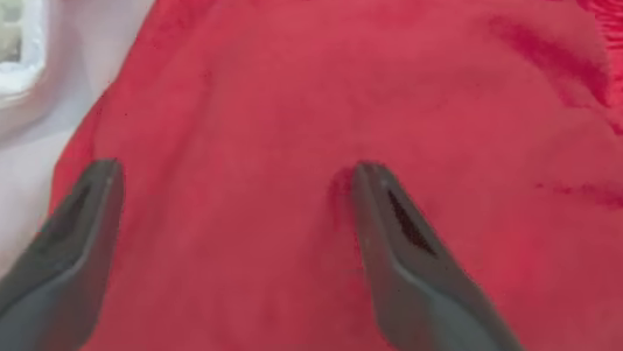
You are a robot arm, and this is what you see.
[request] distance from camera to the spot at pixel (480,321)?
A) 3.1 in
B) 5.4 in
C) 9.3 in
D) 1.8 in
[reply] A)
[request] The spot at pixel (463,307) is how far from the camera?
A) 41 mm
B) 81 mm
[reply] B)
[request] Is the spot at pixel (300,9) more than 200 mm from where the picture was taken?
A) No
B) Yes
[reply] A)
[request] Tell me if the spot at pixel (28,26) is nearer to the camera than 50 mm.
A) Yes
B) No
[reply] B)
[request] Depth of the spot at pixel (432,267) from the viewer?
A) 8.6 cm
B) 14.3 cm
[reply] A)
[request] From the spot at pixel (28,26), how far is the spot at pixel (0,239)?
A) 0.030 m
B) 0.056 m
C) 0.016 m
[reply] B)
